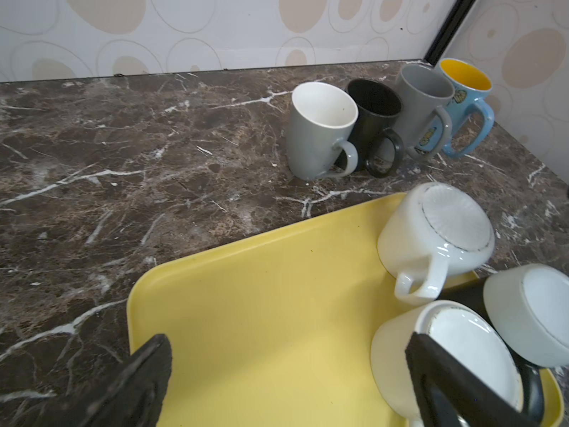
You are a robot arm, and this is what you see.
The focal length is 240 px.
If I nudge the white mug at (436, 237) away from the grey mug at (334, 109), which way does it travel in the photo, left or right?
right
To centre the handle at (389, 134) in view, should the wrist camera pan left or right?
right
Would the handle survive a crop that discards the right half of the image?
no
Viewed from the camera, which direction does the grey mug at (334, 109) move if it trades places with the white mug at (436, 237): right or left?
right
